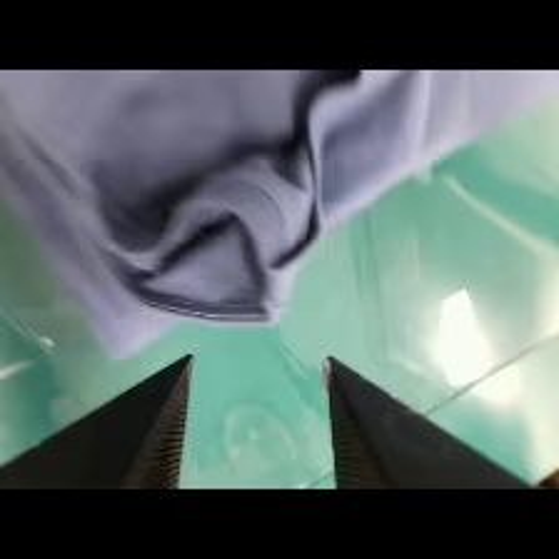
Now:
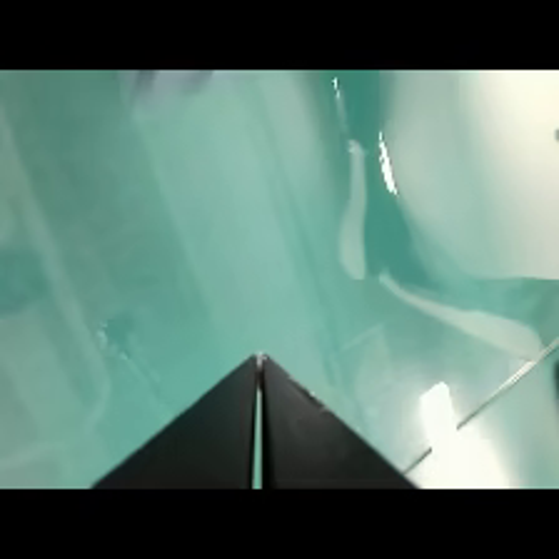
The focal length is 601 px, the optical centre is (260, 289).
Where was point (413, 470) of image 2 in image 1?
[487, 384]
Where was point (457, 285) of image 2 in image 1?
out of view
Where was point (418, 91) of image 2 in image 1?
out of view
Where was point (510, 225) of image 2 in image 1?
out of view
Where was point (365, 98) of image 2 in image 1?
out of view
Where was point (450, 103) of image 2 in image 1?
out of view
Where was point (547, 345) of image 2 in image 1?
out of view
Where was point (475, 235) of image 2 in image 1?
out of view
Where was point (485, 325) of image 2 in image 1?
out of view
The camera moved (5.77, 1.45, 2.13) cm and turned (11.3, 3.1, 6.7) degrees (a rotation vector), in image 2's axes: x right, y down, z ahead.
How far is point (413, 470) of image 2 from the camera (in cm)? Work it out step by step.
Same point in image 1: (487, 384)
Lens distortion: small
With the camera's turn undone = (487, 384) rotated by (-11.3, -3.1, -6.7) degrees = (477, 481)
Shift in x = 477 - 413 = 64 px
Pixels from centre = 477 - 260 = 217 px
Depth = (focal length * move right - pixels from centre * move ahead) / shift = (601 * 5.77 - 217 * 2.13) / 64 = (3467.77 - 462.21) / 64 = 3005.56 / 64 = 47.0 cm
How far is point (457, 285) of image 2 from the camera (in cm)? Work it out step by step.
Same point in image 1: out of view, so can't triangulate
Depth ~ 46.7 cm
